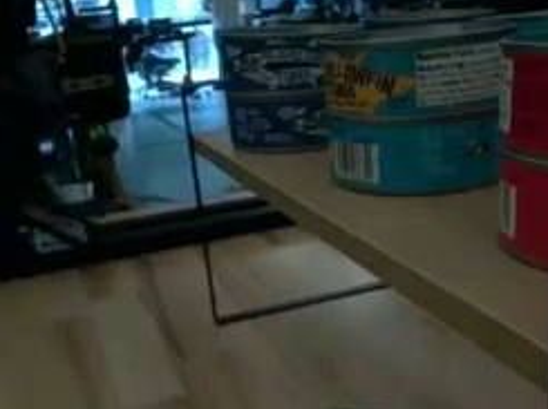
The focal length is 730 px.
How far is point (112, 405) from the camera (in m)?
0.466
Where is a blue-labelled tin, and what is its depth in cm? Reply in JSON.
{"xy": [430, 155], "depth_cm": 30.9}
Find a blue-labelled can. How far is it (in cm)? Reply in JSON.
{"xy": [401, 70], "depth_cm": 29.6}
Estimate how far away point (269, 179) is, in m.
0.365
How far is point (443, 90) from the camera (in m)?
0.299
